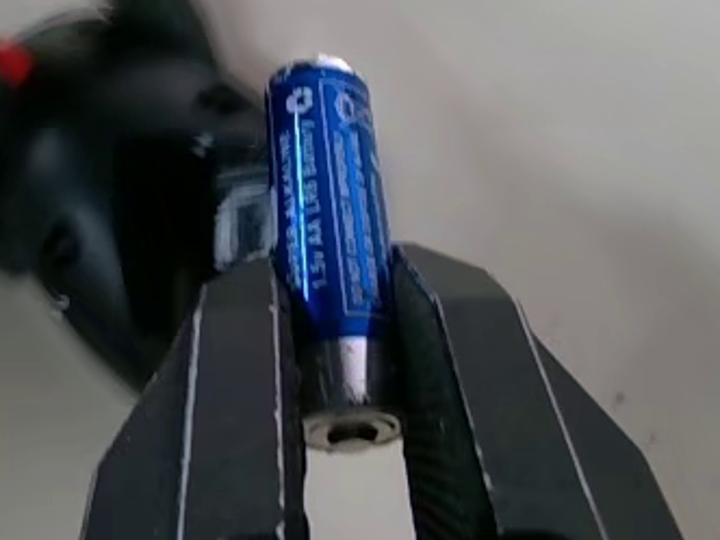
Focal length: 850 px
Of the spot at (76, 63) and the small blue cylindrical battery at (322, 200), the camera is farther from the spot at (76, 63).
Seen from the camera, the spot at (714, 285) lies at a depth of 16.2 centimetres.
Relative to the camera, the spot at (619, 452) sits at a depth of 6.9 centimetres.
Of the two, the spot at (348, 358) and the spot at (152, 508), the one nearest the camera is the spot at (152, 508).
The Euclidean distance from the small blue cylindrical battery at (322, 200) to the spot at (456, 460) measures 3.9 centimetres.
